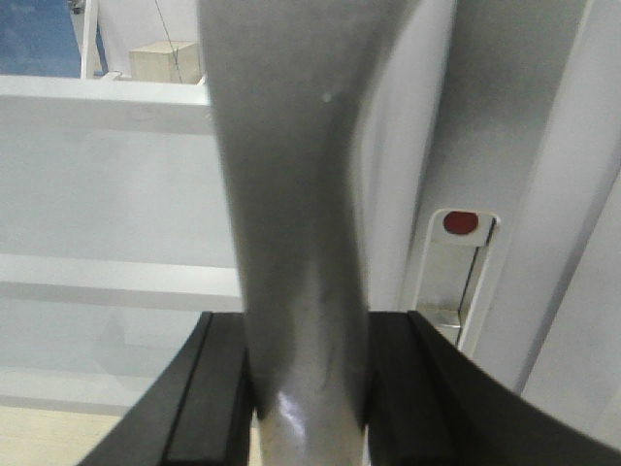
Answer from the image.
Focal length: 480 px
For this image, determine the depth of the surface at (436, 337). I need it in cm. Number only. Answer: 9.3
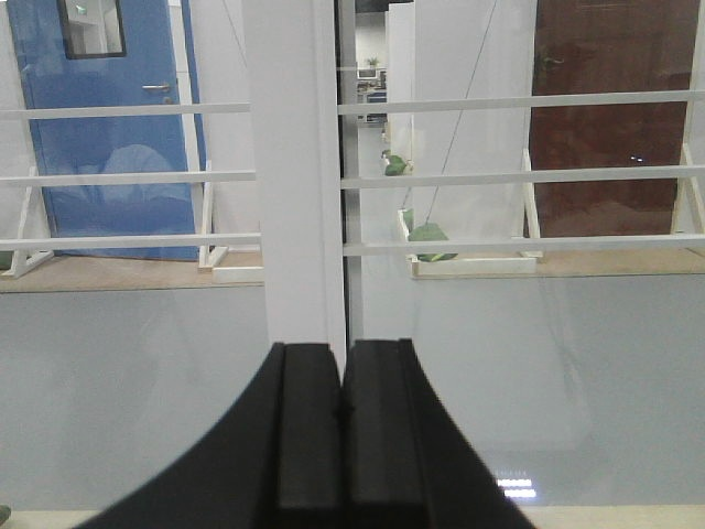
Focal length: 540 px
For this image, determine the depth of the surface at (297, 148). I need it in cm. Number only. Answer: 47.4
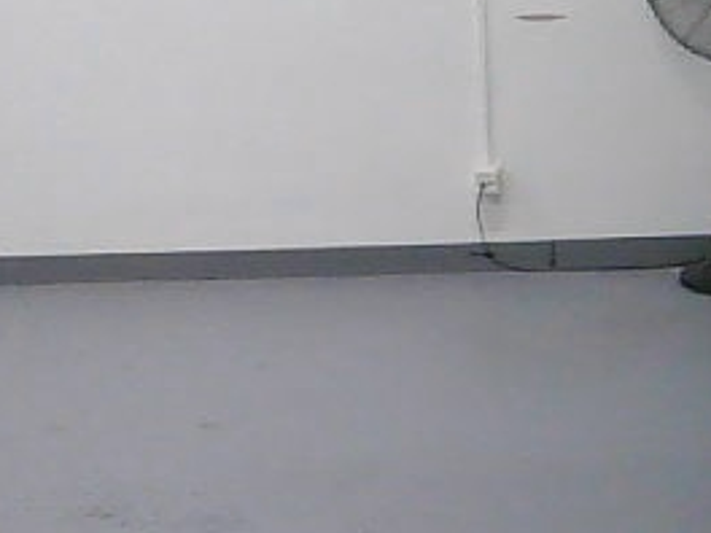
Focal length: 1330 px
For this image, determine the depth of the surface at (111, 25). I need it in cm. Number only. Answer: 412.4
